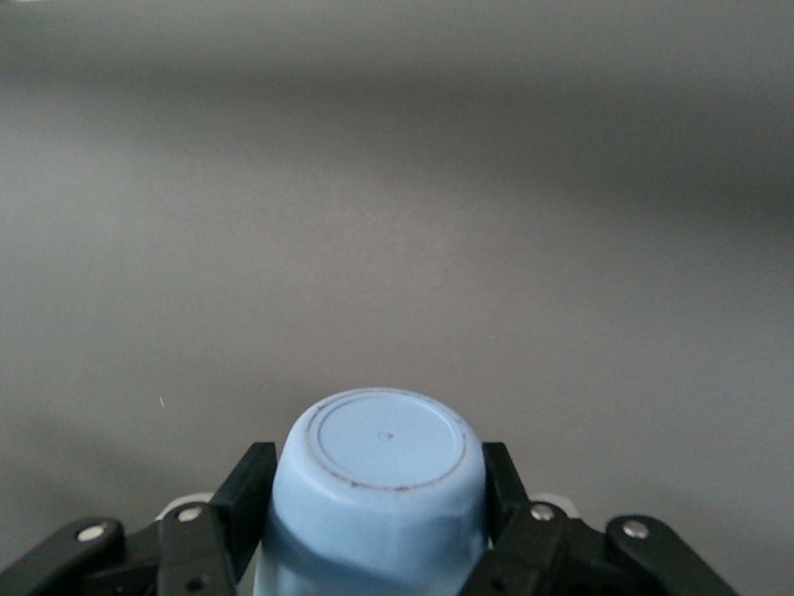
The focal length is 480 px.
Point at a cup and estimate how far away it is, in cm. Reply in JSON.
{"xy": [376, 512], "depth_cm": 11.0}
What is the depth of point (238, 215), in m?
0.48
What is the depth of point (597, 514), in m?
0.34
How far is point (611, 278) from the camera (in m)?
0.35
